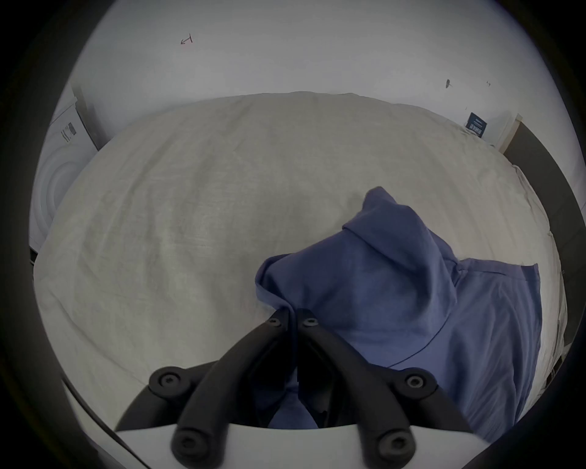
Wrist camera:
Next: the spot at column 374, row 274 or the spot at column 367, row 170, which is closer to the camera?
A) the spot at column 367, row 170
B) the spot at column 374, row 274
=> B) the spot at column 374, row 274
How far does the spot at column 422, row 210 lie from the point of view of this shot?
A) 34.2 centimetres
B) 16.3 centimetres
=> B) 16.3 centimetres
Tell me how far into the scene the spot at column 379, row 105 sits, measured from the camera.
A) 68.8 centimetres
B) 37.4 centimetres
=> B) 37.4 centimetres
Give me the direct distance from the spot at column 367, row 170 to the spot at column 392, row 129.
A) 41.7 centimetres
B) 13.4 centimetres
C) 19.6 centimetres
D) 28.6 centimetres
=> C) 19.6 centimetres
How far does the spot at column 392, row 129 lie from the point of view of this shot?
A) 27.7 centimetres
B) 53.5 centimetres
C) 14.3 centimetres
D) 7.4 centimetres
=> A) 27.7 centimetres
Let me know the depth of the spot at column 354, row 208.
A) 16.1 centimetres
B) 31.3 centimetres
C) 4.2 centimetres
D) 8.2 centimetres
=> A) 16.1 centimetres
what's the real distance the spot at column 354, row 208 to the spot at column 422, row 210
A) 15.3 centimetres
B) 9.0 centimetres
C) 44.0 centimetres
D) 26.0 centimetres
=> B) 9.0 centimetres
